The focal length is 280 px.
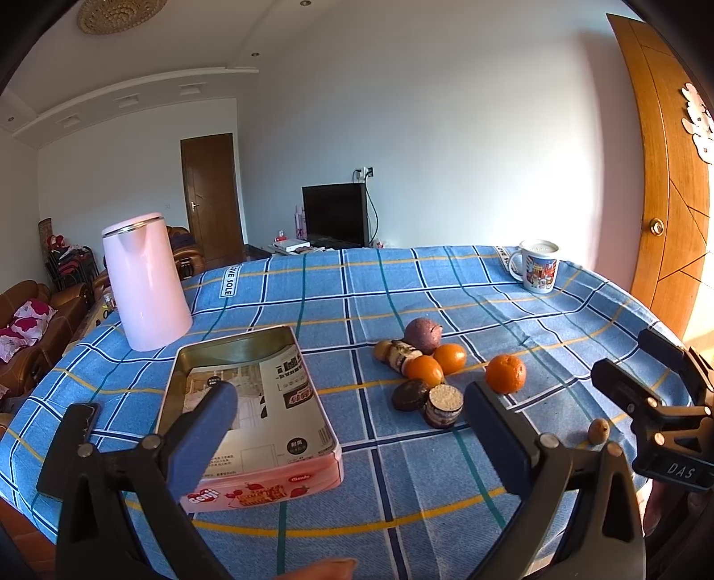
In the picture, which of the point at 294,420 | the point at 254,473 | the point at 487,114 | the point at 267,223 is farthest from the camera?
the point at 267,223

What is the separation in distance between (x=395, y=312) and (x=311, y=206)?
6.330ft

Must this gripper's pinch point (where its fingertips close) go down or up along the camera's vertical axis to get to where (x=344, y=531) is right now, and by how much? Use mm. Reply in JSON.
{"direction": "down", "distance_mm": 123}

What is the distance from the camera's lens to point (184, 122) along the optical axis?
9.546 ft

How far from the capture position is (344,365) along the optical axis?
32.4 cm

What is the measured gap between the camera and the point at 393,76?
4.181ft

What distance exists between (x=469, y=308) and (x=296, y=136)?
2621 mm

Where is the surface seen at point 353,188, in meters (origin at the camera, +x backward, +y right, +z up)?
(-1.674, 0.029, 0.765)

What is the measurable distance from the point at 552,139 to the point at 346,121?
147.6cm

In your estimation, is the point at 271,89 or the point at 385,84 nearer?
the point at 385,84

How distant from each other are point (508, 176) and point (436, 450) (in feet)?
4.385

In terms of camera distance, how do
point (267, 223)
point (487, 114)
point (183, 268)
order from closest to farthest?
1. point (487, 114)
2. point (183, 268)
3. point (267, 223)

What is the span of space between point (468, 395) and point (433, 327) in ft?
0.720

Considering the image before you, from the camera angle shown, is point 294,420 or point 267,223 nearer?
point 294,420

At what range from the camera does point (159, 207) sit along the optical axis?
3.153m

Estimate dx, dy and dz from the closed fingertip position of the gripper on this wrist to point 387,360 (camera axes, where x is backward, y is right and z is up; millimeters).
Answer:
(-177, 44, -29)

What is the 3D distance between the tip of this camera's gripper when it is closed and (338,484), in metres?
0.117

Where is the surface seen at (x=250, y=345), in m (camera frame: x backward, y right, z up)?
(-0.325, -0.125, -0.050)

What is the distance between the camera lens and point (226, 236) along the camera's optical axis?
4.079m

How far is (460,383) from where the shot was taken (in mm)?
278

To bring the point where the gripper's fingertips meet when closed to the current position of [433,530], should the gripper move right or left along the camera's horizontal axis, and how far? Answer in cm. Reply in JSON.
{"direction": "right", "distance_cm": 5.9}

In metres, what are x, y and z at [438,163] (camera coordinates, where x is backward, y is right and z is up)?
(-1.328, 0.504, 0.801)

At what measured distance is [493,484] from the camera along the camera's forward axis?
0.161 metres

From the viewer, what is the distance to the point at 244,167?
358.0 centimetres

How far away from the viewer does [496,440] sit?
0.237 ft

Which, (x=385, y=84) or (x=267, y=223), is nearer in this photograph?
(x=385, y=84)

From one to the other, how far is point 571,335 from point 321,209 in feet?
6.500
